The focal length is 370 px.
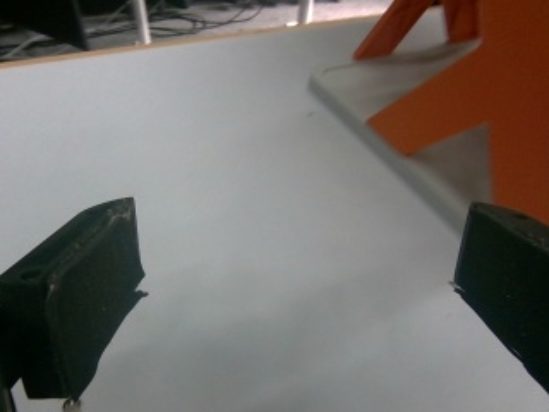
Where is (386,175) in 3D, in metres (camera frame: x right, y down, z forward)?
(0.069, -0.018, 0.231)

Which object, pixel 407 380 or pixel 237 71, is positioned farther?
pixel 237 71

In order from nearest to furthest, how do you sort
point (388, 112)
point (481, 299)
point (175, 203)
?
point (481, 299), point (175, 203), point (388, 112)

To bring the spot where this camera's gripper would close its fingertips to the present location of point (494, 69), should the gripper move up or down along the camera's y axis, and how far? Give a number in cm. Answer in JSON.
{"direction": "up", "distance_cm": 6.4}

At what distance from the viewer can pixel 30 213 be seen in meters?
0.189

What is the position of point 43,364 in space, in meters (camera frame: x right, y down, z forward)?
(-0.041, 0.028, 0.064)

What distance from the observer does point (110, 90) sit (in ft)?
0.903

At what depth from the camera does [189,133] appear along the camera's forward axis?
246mm

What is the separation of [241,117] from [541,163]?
17.7 centimetres

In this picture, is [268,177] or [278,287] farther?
[268,177]

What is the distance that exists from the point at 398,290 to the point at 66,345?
14.6cm

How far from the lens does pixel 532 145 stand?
0.155 m

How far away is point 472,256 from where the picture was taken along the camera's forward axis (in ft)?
0.306

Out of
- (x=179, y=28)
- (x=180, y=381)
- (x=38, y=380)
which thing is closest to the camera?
(x=38, y=380)

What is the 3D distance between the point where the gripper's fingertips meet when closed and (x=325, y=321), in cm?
6.7

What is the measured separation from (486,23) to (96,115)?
232 millimetres

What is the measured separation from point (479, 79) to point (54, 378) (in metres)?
0.187

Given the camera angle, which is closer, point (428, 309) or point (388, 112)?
point (428, 309)

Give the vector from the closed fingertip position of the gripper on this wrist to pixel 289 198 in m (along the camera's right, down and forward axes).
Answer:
(0.001, -0.011, 0.098)

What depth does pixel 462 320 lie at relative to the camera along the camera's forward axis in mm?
167

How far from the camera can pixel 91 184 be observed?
0.677ft

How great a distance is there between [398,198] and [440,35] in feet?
0.753

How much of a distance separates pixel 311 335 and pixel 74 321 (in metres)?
0.109

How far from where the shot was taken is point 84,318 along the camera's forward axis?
71mm

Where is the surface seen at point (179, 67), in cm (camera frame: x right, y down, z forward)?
(-7.9, -11.5, 30.6)

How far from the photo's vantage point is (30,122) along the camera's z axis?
24.1 centimetres

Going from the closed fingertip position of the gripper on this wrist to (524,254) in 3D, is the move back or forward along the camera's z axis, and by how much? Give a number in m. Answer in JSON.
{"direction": "back", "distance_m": 0.034}
